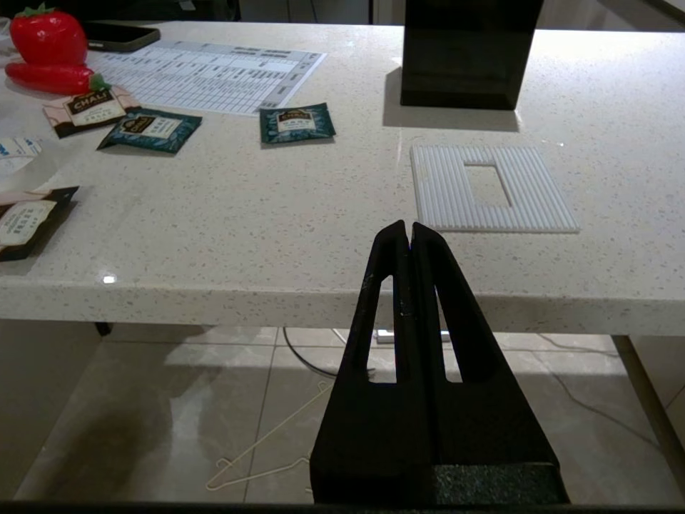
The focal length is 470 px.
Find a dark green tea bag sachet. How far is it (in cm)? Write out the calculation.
Position in the image: (293, 123)
Edges: (260, 127), (330, 120)
Size in the image = √((330 - 260)² + (127 - 120)²) = 70 px
Physical size ≈ 7.3 cm
Depth = focal length × physical size / size in the image = 470 × 7.3 / 70 = 49.0 cm
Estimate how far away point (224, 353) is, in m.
1.317
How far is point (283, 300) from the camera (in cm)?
32.4
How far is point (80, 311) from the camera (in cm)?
34.1
